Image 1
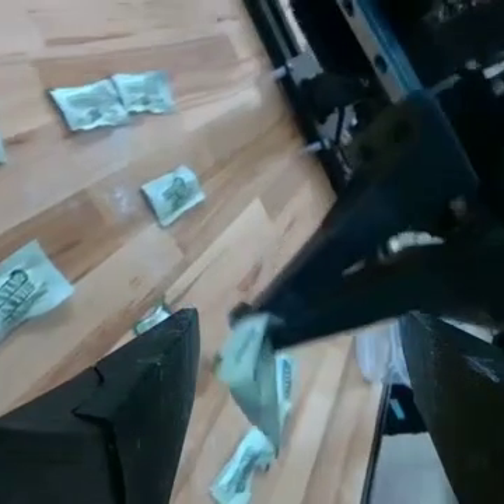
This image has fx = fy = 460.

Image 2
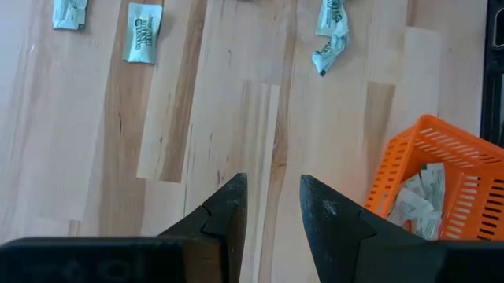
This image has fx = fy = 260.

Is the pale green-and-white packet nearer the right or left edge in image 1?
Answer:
left
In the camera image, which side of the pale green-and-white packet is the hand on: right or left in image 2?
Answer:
right
